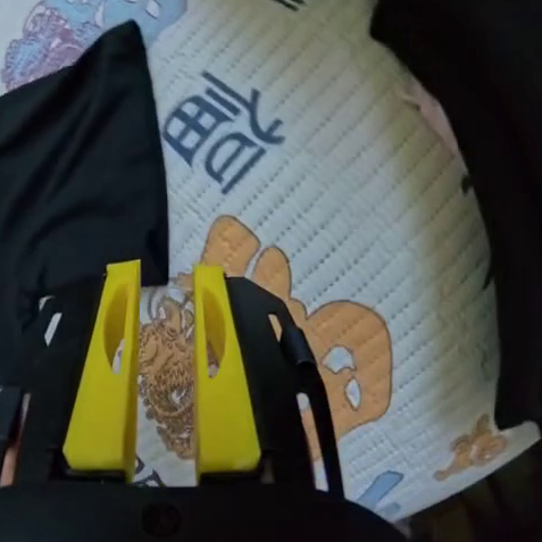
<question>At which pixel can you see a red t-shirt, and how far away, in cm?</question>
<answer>This image doesn't seem to have a red t-shirt in it.</answer>
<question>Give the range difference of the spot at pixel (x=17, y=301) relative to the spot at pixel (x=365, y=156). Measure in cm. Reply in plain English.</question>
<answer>The difference in camera distance, the spot at pixel (x=17, y=301) minus the spot at pixel (x=365, y=156), is 5.7 centimeters.</answer>
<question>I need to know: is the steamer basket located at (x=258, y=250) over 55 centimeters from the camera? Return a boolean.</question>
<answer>I'd need a view that shows the steamer basket, and this one doesn't.</answer>
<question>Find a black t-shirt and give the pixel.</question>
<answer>(x=42, y=186)</answer>
